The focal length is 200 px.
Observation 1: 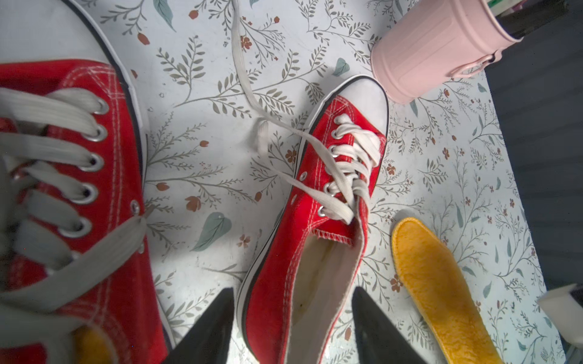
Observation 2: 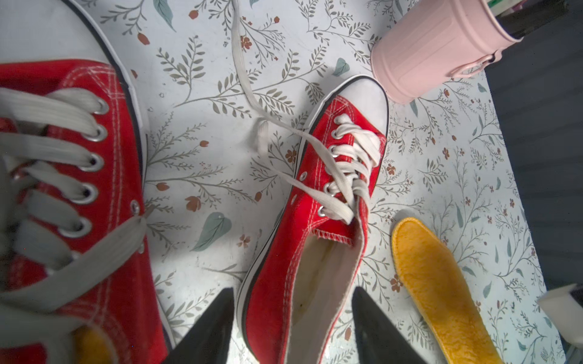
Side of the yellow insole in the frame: right.
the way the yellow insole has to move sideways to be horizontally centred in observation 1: left.
